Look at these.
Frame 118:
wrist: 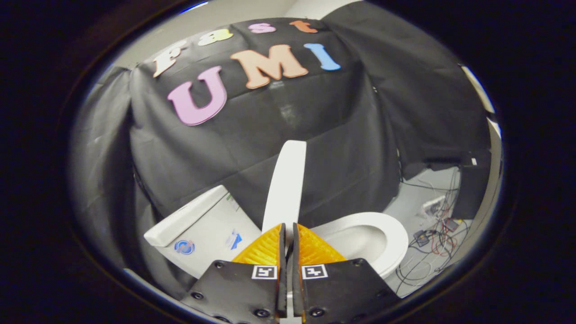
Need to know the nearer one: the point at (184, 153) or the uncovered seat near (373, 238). the uncovered seat near (373, 238)
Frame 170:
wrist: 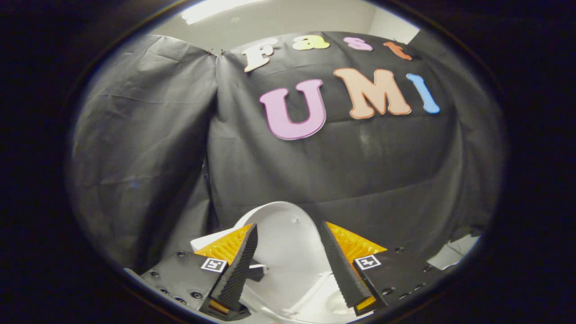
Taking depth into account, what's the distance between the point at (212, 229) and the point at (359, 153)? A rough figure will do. 76 centimetres
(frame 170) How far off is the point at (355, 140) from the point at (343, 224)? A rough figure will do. 40 centimetres
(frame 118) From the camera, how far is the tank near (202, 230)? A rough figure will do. 26 centimetres
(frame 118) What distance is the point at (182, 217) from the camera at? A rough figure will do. 23 centimetres
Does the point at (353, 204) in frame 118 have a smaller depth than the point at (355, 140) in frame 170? no
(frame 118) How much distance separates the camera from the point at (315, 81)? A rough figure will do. 62 centimetres
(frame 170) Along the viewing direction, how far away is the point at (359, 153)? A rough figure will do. 54 centimetres
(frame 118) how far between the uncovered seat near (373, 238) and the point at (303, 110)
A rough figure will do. 66 centimetres
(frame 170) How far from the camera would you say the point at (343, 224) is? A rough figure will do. 56 centimetres
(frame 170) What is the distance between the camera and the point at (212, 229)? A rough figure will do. 57 centimetres
